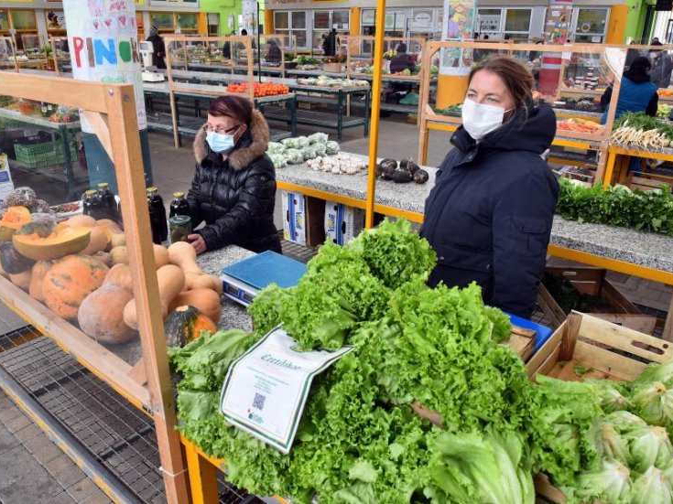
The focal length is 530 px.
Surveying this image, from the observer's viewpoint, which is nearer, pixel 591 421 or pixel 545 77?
pixel 591 421

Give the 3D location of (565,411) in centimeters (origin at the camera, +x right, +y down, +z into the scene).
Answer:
(50, 34, 117)

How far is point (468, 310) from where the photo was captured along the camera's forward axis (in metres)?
1.26

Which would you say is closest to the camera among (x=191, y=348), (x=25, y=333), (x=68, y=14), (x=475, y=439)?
(x=475, y=439)

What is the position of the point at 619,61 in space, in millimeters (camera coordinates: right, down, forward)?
(2761, -1860, 5280)

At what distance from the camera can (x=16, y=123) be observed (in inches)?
96.6

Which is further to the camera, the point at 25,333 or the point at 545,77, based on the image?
the point at 545,77

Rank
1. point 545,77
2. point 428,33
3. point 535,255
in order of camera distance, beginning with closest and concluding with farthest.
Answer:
point 535,255 → point 545,77 → point 428,33

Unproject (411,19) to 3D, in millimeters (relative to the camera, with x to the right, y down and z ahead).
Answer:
(2866, -8895, 20482)

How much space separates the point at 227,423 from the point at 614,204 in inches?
126

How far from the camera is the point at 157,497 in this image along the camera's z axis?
7.60 feet

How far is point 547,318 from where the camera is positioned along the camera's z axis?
11.4 feet

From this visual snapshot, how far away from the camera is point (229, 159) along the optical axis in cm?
319

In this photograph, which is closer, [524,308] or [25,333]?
[524,308]

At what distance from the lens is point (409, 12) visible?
20.5m

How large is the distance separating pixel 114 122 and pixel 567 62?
8766 mm

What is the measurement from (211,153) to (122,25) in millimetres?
3048

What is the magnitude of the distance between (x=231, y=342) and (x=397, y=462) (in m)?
0.60

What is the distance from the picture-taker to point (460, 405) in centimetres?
114

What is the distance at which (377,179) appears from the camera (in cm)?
467

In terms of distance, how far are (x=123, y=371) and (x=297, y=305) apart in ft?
2.18

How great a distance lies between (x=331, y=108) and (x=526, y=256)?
13.8m

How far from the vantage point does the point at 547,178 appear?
7.24 ft
